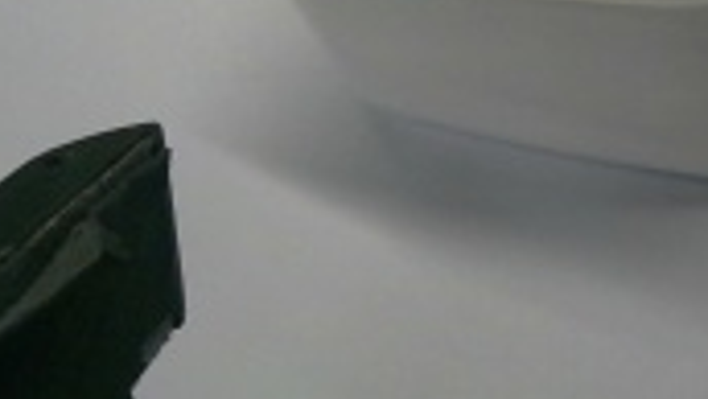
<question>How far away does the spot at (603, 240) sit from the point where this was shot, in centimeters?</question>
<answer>17.1</answer>
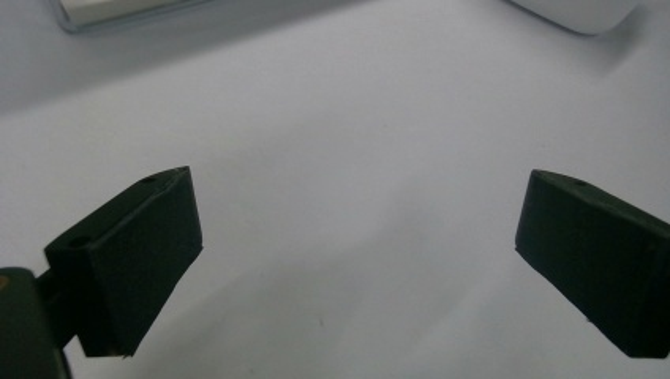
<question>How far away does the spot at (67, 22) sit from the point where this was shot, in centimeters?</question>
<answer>18.0</answer>
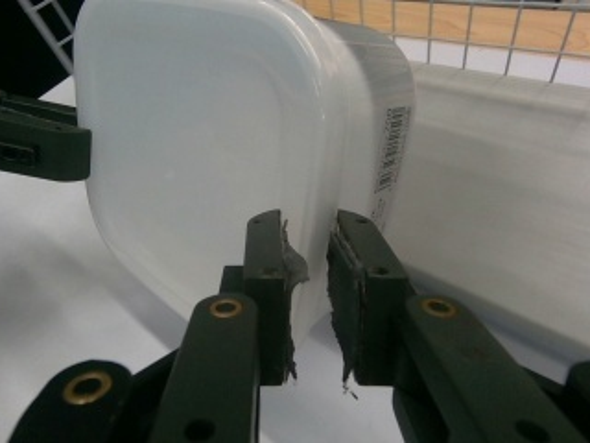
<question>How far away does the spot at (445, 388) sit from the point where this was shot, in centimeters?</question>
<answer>5.4</answer>
